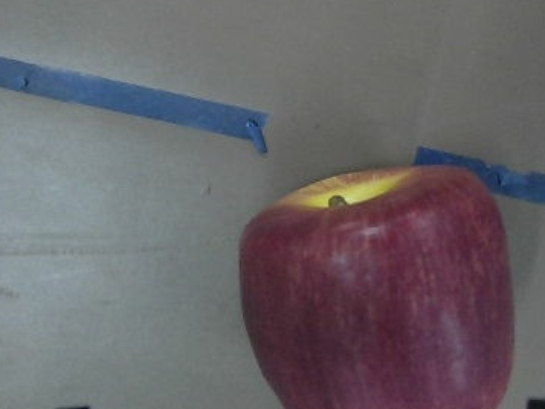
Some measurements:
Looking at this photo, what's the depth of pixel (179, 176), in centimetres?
It's 23.5 centimetres away.
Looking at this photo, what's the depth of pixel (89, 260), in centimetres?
It's 23.8 centimetres away.
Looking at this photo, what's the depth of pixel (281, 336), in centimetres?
It's 18.2 centimetres away.
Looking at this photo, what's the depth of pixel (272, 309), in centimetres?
It's 18.2 centimetres away.
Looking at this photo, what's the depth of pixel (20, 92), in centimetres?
It's 23.0 centimetres away.
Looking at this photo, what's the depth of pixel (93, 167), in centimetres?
It's 23.4 centimetres away.
